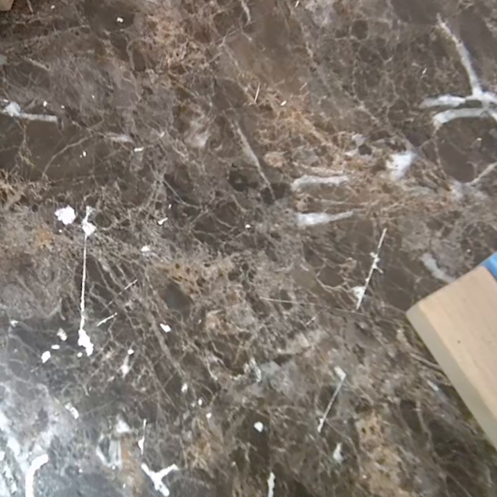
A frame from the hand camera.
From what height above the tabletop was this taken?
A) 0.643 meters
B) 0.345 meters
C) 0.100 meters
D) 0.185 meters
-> D)
